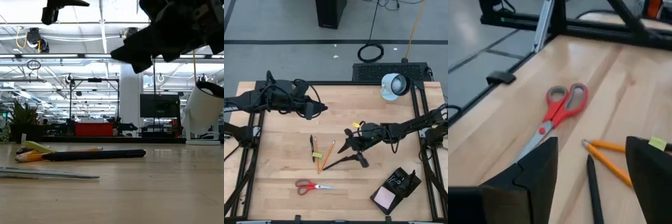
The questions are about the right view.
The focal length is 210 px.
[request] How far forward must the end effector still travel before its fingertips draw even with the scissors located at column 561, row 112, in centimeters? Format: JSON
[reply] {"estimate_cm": 20.5}
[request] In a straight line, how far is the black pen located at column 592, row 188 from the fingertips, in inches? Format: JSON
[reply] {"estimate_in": 5.7}
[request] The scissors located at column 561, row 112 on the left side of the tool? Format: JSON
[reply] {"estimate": true}
